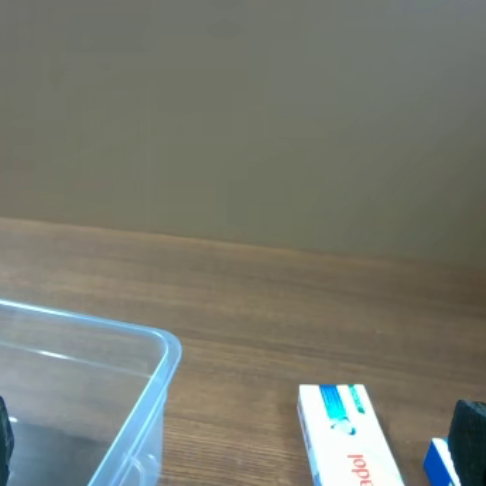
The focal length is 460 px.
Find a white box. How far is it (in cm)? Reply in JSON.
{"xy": [358, 481], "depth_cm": 27.9}
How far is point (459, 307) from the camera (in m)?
0.524
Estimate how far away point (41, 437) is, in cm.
32.0
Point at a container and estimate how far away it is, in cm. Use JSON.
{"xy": [79, 369], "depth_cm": 31.9}
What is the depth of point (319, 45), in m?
0.521
